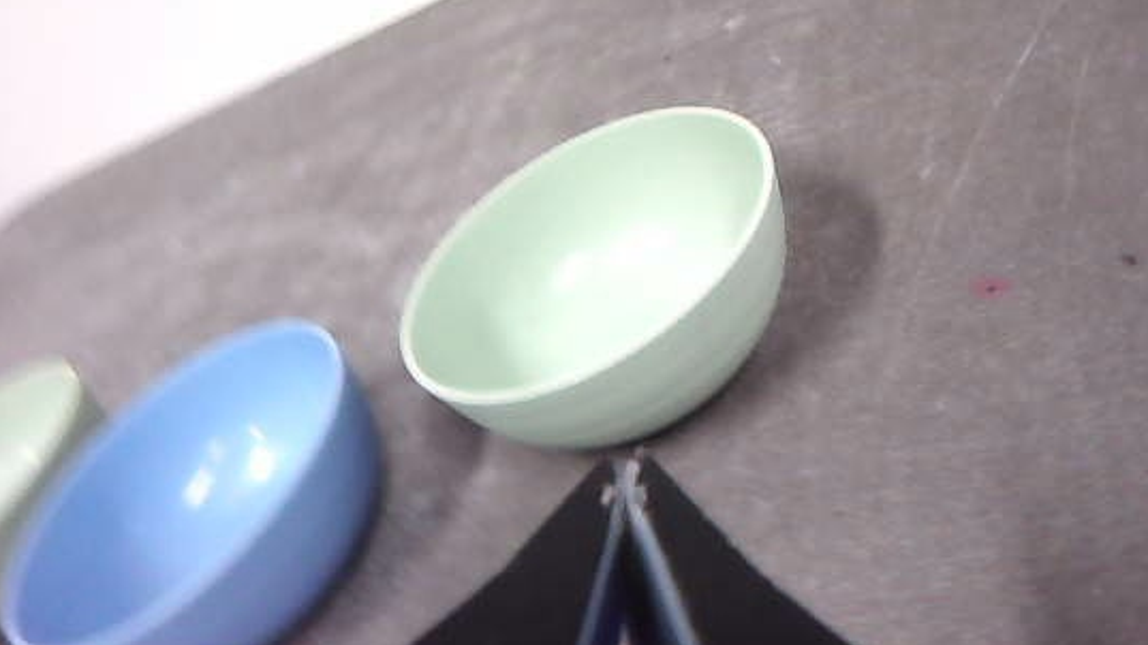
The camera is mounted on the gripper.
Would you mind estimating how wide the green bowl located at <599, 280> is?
12.0cm
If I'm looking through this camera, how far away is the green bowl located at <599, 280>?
37.8cm
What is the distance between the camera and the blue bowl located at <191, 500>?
38.8cm
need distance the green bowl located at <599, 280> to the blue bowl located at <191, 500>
18.6cm
